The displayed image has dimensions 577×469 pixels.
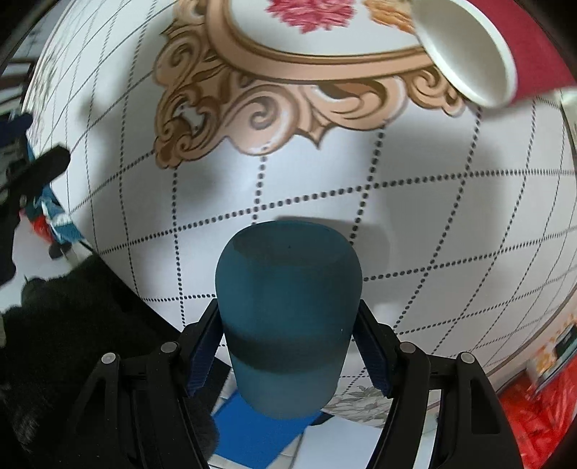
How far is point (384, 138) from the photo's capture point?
87 mm

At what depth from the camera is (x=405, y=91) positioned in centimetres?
7.5

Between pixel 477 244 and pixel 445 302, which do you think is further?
pixel 445 302

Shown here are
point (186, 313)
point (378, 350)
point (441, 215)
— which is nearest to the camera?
point (378, 350)

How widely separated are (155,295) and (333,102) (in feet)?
0.612

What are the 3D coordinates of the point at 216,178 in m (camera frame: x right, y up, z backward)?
(-0.037, 0.035, -0.110)

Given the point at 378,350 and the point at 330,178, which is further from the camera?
the point at 330,178

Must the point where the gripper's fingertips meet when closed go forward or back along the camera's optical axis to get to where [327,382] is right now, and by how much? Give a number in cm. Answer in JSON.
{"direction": "back", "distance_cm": 3.6}

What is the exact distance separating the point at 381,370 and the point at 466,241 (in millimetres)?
92

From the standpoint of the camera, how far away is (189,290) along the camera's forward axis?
0.150 metres

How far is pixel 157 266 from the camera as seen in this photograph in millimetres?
146

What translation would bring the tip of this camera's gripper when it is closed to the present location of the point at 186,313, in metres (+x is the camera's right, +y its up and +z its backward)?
(-0.083, -0.019, -0.033)

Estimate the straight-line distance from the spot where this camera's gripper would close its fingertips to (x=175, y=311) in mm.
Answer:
104

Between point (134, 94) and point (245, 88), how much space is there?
0.264 ft

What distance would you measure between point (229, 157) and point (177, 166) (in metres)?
0.034

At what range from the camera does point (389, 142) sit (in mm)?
87

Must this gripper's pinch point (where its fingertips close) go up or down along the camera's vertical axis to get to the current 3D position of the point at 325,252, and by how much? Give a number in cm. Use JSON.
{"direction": "up", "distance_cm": 3.4}

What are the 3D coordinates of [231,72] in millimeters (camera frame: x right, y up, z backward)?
(-28, 86, -84)

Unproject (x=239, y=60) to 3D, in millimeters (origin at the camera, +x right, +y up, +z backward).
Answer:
(-24, 91, -80)

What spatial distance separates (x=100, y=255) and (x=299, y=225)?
19.5 centimetres

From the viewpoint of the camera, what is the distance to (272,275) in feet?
0.242

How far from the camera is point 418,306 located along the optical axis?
123mm

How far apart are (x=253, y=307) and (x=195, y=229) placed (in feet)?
0.244

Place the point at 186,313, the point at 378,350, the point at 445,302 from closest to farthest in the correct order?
the point at 378,350 < the point at 445,302 < the point at 186,313

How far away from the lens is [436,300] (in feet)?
0.390

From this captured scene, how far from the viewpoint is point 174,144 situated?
10.5cm

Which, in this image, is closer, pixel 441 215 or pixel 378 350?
pixel 378 350
